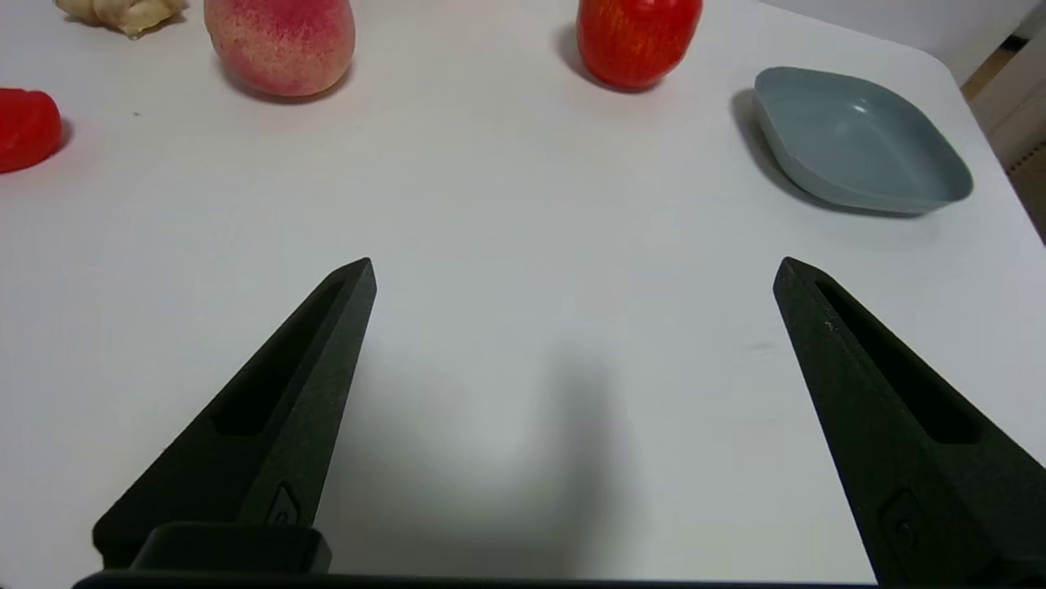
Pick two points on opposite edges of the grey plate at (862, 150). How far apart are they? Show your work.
Actual size ≈ 13.2 cm
Opposite edges: (762, 127), (961, 160)
Apparent size = √((961 − 762)² + (160 − 127)²) = 202 px
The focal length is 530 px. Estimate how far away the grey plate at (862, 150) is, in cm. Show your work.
Depth = focal length × actual size ÷ apparent size = 530 × 13.2 ÷ 202 = 34.6 cm
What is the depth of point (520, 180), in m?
0.293
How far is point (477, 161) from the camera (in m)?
0.297
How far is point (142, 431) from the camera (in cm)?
18.5
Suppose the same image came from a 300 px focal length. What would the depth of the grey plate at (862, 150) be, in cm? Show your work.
Depth = focal length × actual size ÷ apparent size = 300 × 13.2 ÷ 202 = 19.6 cm
